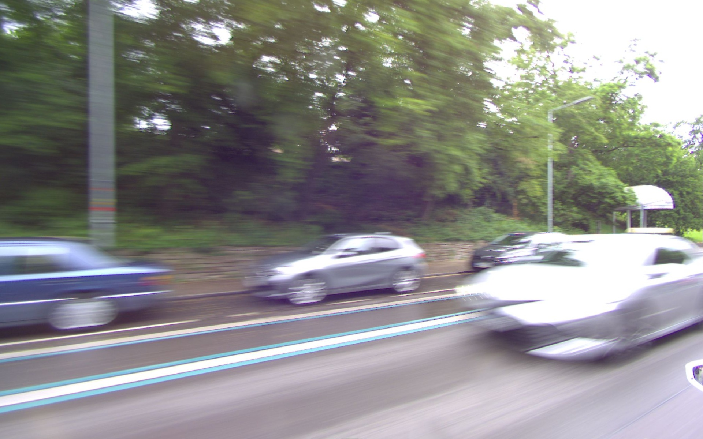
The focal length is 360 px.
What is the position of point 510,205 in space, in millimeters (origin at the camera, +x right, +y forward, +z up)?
(11265, 25889, 1178)

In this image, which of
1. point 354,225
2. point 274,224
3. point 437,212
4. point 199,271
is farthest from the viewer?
point 437,212

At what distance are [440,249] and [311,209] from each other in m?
6.13

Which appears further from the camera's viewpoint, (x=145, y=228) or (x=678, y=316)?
(x=145, y=228)

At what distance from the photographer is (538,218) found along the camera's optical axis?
1008 inches

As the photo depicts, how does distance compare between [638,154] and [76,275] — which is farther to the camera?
[638,154]

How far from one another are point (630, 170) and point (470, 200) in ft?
47.8

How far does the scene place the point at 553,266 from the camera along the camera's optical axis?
17.4ft

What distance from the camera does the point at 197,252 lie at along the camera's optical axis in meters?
10.1

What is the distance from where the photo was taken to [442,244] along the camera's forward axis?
16.7 meters

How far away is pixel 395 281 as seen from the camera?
8760mm

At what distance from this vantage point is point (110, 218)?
10369 mm

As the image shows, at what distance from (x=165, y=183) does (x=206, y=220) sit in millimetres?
2445

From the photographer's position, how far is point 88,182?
11987 millimetres

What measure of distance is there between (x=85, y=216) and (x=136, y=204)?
2.58 m

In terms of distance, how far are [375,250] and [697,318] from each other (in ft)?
19.4

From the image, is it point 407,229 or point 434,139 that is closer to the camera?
point 434,139

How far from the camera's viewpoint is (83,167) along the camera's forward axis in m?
13.0

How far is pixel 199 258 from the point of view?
10098mm

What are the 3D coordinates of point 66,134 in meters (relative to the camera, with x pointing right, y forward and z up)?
(-9.76, 12.22, 2.88)

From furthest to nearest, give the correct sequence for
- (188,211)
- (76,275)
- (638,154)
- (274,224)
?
(638,154)
(274,224)
(188,211)
(76,275)

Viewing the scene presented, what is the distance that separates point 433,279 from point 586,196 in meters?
20.0

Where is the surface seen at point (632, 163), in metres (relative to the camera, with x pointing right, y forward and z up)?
(25.98, 33.64, 5.29)
